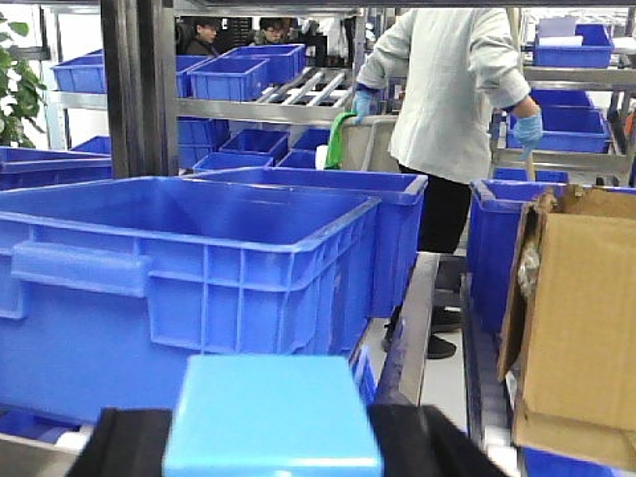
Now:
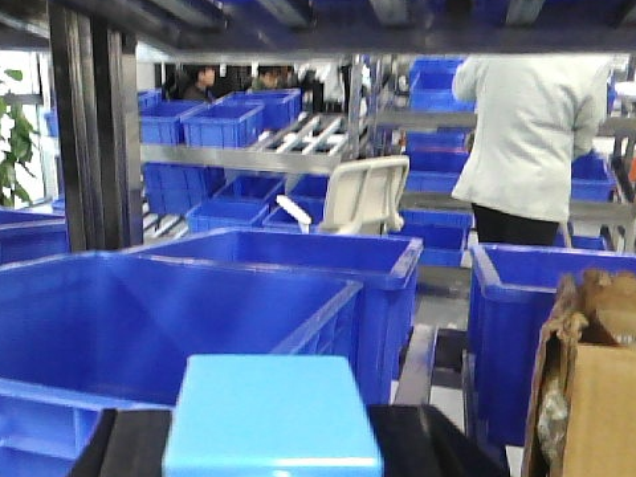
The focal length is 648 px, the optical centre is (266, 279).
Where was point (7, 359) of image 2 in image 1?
hidden
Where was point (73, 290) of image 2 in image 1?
[138, 206]
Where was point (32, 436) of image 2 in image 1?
[170, 270]
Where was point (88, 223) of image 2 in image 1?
[130, 158]
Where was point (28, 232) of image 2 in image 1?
[81, 165]
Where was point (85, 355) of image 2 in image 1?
hidden
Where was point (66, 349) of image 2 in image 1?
hidden
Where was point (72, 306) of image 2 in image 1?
[137, 219]
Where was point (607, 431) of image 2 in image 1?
[566, 273]
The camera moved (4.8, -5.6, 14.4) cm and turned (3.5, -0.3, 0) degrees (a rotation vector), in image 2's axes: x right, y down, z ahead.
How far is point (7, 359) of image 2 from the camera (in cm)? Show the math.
Match in image 1: hidden, so can't triangulate
Depth ≈ 61.8 cm
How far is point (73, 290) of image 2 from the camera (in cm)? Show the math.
Match in image 1: (138, 206)
Lens distortion: small
With the camera's turn undone = (138, 206) rotated by (-3.5, 0.3, 0) degrees = (142, 246)
Disparity in x = 142 − 73 = 69 px
Pixels from centre = 142 − 266 = -124 px
Depth = (focal length × move right − pixels from centre × move ahead) / disparity = (648 × 4.8 − (-124) × 14.4) / 69 = (3110.4 − (-1785.6)) / 69 = 4896 / 69 = 71.0 cm
